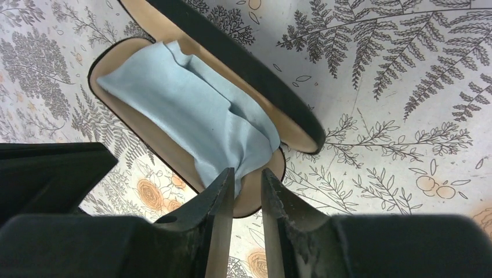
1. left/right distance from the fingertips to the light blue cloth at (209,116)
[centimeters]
Laterally, the light blue cloth at (209,116) lies away from the gripper tips by 2.6 cm left.
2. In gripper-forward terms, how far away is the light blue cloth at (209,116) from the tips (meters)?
Moving straight along its axis, the tool tip reaches the level of the light blue cloth at (209,116) after 0.040 m.
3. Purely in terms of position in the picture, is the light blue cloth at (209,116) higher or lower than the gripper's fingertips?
In the picture, the light blue cloth at (209,116) appears higher than the gripper's fingertips.
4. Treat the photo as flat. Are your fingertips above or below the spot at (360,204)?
The fingertips appear above the spot at (360,204) in the photo.
